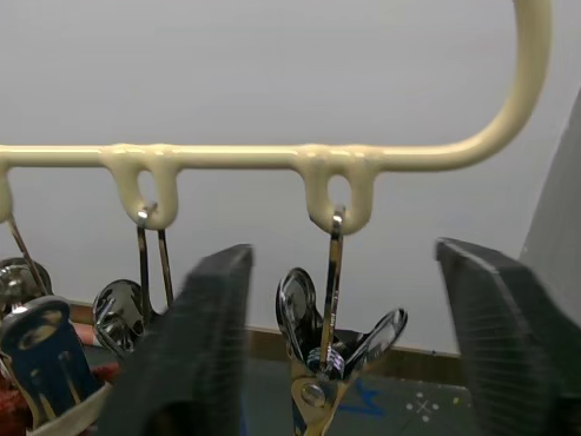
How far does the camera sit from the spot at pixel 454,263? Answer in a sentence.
The spot at pixel 454,263 lies at roughly 96mm from the camera.

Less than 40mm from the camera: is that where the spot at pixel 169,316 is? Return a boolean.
false

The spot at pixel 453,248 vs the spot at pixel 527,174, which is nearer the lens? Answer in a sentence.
Looking at the spot at pixel 453,248 and the spot at pixel 527,174, the camera sits closer to the spot at pixel 453,248.

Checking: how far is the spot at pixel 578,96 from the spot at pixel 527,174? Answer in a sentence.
The estimated distance from the spot at pixel 527,174 to the spot at pixel 578,96 is 151mm.

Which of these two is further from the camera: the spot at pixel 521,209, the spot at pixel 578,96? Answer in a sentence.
Of the spot at pixel 521,209 and the spot at pixel 578,96, the one farther from the camera is the spot at pixel 521,209.

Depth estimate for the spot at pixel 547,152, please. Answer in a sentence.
The spot at pixel 547,152 lies at roughly 759mm from the camera.

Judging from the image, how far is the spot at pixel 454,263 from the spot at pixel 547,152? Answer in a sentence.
The straight-line distance between the spot at pixel 454,263 and the spot at pixel 547,152 is 786mm.

